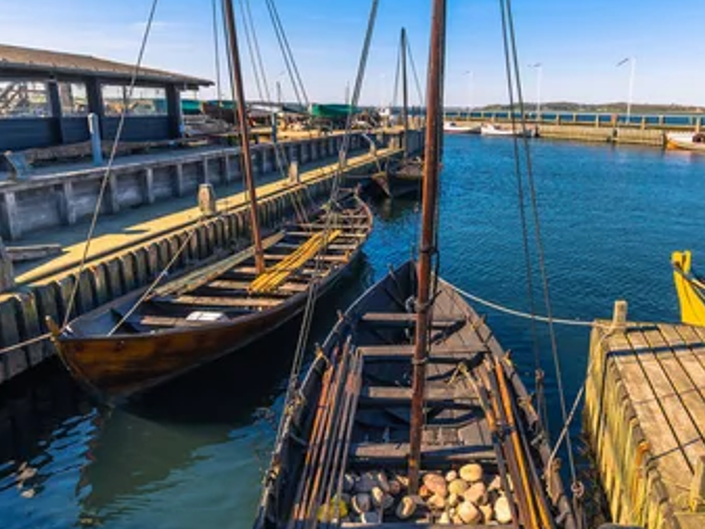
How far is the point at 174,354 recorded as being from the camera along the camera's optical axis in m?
12.2

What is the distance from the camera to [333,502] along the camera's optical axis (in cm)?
680

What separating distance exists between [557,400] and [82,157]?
82.5 ft

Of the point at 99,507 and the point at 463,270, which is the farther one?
the point at 463,270

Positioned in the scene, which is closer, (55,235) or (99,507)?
(99,507)

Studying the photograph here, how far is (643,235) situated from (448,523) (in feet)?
89.8

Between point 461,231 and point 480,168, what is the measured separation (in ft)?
109

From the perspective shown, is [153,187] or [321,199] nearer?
[153,187]

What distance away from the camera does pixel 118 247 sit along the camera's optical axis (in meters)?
17.7

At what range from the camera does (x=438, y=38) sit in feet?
18.9

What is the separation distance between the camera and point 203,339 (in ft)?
40.9

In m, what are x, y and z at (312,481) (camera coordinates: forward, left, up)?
(7.20, 0.48, -2.88)

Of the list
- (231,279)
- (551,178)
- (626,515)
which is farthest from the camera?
(551,178)

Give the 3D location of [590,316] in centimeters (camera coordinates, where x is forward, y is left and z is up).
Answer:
(1787, -850, -186)

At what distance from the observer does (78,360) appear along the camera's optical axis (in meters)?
11.2

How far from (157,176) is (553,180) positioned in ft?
122

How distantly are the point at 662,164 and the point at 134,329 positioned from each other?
6347cm

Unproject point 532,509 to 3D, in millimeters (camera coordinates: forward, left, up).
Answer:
(6301, -2231, -3013)

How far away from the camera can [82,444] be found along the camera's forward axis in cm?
1155

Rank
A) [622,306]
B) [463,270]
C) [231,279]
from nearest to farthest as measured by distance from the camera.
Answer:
1. [622,306]
2. [231,279]
3. [463,270]

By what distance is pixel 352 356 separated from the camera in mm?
10084

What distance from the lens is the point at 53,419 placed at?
12481mm

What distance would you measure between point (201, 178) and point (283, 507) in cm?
2491
